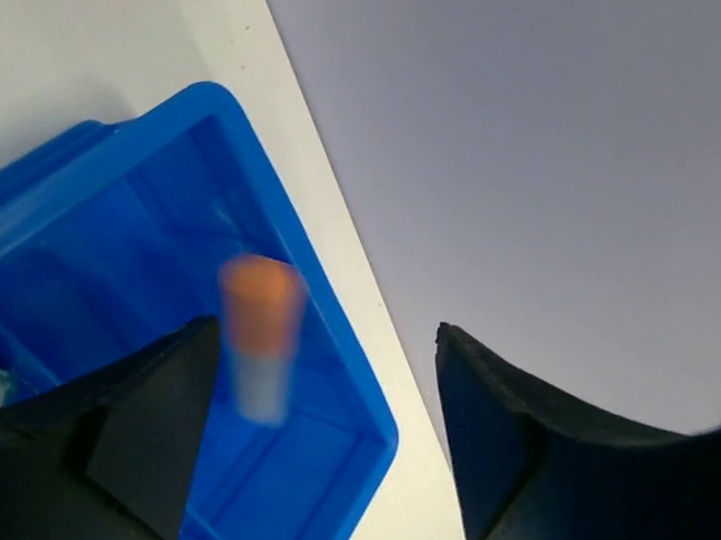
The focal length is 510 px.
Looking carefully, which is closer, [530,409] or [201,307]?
[530,409]

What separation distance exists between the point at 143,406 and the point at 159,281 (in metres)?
0.135

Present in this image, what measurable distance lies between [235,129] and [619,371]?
0.272m

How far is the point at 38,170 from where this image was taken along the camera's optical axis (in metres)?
0.175

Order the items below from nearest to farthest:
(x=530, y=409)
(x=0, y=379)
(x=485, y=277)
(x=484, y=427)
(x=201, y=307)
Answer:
(x=530, y=409), (x=484, y=427), (x=0, y=379), (x=201, y=307), (x=485, y=277)

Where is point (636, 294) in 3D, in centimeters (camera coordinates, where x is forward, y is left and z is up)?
(27.2, -14.7, -1.3)

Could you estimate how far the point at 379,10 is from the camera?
248mm

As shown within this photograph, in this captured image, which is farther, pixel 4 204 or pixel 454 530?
pixel 454 530

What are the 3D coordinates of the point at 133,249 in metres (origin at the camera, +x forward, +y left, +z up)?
(0.215, 0.098, 0.009)

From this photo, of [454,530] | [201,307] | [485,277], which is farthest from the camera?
[454,530]

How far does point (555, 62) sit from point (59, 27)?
0.664 feet

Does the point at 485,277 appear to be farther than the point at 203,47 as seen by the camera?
Yes

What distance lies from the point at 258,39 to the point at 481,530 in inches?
10.00

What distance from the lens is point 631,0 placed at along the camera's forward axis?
194 millimetres

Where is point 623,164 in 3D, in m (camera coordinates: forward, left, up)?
(0.233, -0.119, 0.048)

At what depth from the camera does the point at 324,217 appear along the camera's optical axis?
323mm

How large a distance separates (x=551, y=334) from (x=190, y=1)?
10.84 inches

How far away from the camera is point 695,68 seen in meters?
0.196

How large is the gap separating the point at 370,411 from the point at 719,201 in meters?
0.178

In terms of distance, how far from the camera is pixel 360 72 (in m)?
0.276

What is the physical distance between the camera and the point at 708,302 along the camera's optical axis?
0.253 m

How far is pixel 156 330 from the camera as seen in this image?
22.8 centimetres

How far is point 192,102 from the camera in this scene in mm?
149
